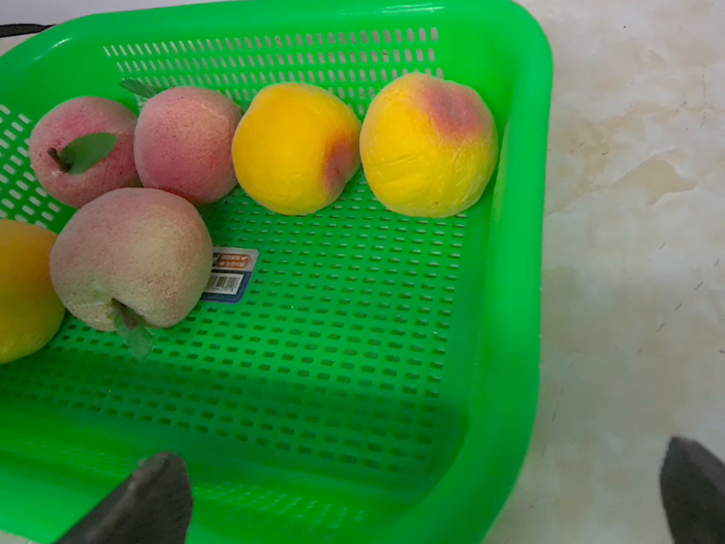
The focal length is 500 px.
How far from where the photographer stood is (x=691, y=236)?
25.7cm

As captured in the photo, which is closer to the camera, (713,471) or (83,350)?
(713,471)

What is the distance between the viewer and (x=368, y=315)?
294mm

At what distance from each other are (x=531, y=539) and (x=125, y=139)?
322mm

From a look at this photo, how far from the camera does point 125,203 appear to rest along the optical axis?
288mm

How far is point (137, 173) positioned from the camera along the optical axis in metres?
0.343

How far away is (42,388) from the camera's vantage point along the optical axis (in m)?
0.334

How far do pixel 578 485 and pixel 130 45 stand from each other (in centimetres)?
37.0

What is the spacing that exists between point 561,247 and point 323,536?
18.7 cm

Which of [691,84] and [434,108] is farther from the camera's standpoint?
[691,84]

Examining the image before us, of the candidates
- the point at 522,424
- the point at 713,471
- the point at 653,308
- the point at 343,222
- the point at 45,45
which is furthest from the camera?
the point at 45,45

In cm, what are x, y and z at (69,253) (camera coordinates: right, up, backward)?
(-15.0, 1.2, -28.3)

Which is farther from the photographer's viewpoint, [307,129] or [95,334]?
[95,334]

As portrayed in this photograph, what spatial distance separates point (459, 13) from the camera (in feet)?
0.872

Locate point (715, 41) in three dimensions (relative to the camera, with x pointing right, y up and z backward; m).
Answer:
(0.254, 0.153, -0.313)

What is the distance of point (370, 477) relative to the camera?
0.255 metres

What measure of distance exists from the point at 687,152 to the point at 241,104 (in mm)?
302

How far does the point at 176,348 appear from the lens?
0.322 metres

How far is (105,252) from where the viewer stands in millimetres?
277

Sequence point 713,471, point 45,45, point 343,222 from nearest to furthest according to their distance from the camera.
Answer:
point 713,471 < point 343,222 < point 45,45

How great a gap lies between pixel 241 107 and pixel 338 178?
0.113 metres

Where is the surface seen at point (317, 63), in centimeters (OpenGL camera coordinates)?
(-2.9, 12.9, -32.0)

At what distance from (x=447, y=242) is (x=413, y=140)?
70 mm
